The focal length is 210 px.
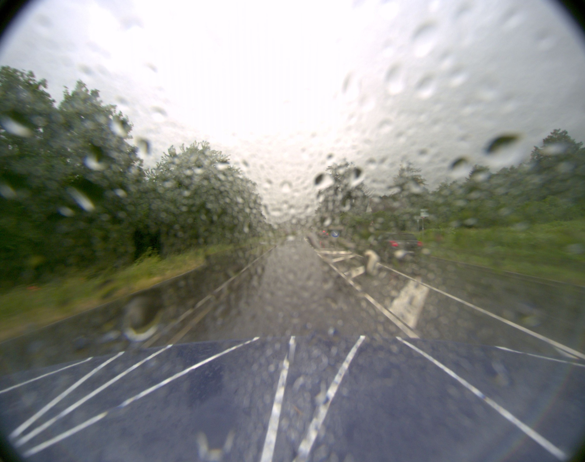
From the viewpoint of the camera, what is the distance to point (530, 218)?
3395cm

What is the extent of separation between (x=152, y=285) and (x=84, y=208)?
9.27m

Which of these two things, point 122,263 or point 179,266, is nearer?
point 179,266

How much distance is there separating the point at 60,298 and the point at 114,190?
10.1 metres

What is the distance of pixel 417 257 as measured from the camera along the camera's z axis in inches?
360

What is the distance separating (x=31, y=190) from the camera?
8840mm

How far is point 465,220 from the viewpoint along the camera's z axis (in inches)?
1383

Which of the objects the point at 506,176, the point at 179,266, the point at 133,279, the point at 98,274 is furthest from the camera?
the point at 506,176

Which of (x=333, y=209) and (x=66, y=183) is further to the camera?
(x=333, y=209)

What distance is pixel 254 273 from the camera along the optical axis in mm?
8544

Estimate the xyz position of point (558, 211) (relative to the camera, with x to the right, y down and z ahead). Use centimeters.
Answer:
(4827, -398, 3749)

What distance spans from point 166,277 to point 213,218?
57.5 ft

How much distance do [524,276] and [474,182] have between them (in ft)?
241

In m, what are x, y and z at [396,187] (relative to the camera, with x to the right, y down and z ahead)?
(30.63, -13.63, 61.23)

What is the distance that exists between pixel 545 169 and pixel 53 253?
8556 centimetres

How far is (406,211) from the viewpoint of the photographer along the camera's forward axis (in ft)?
136

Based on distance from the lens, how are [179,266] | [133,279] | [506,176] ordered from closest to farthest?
1. [133,279]
2. [179,266]
3. [506,176]

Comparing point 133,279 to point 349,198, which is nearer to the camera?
point 133,279

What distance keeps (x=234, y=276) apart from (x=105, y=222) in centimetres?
1121

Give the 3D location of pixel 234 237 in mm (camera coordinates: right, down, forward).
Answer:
(-14828, 1045, 51601)

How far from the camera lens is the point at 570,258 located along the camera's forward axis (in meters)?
8.85

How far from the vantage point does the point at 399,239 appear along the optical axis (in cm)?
933

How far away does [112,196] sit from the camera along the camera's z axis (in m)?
12.4
